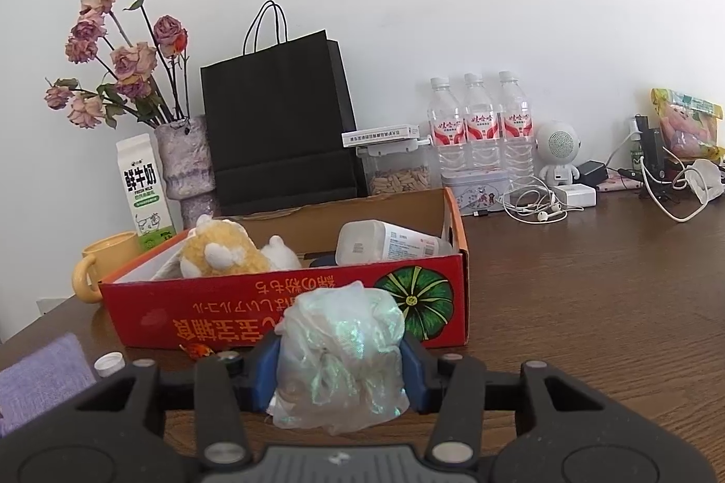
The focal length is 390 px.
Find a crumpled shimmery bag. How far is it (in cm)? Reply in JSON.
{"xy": [340, 361], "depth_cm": 12.2}
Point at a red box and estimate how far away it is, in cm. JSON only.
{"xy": [236, 315], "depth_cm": 28.6}
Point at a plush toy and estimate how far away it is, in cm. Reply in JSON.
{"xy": [220, 255], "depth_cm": 27.9}
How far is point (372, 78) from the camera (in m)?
0.663
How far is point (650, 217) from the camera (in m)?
0.409
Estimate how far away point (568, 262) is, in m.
0.347
